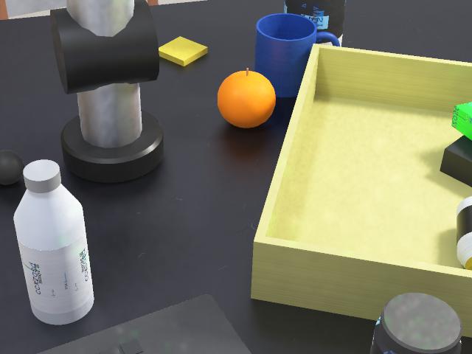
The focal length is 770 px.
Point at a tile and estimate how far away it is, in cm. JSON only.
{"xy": [182, 51], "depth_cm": 113.2}
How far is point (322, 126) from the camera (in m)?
0.993
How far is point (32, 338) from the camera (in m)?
0.708
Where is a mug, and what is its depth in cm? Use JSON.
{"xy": [286, 54], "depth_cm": 101.3}
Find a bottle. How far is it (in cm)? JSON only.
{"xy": [53, 246], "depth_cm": 66.3}
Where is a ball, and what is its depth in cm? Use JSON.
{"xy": [10, 167], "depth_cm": 86.3}
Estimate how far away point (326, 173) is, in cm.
91.3
